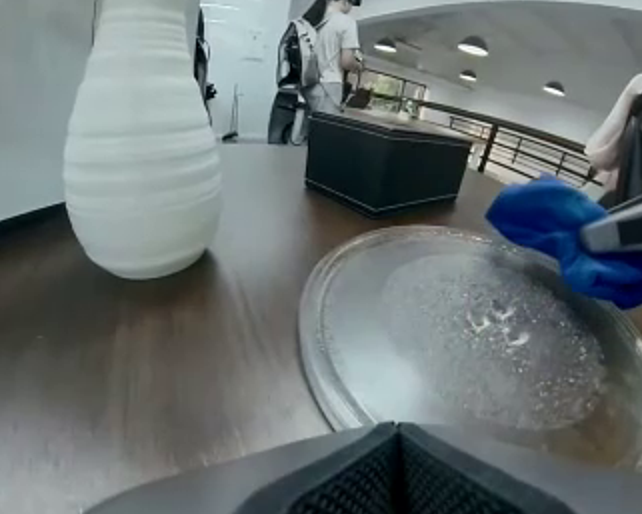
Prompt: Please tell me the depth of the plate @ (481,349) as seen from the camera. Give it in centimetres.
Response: Approximately 15.5 cm.

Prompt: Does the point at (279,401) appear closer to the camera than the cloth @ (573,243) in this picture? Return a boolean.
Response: True

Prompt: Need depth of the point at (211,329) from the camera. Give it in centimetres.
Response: Approximately 16.6 cm.

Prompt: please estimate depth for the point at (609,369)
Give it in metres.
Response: Approximately 0.136 m.

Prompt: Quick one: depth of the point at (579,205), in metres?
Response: Approximately 0.194 m.

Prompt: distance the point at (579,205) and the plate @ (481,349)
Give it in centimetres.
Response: Approximately 16.3 cm.

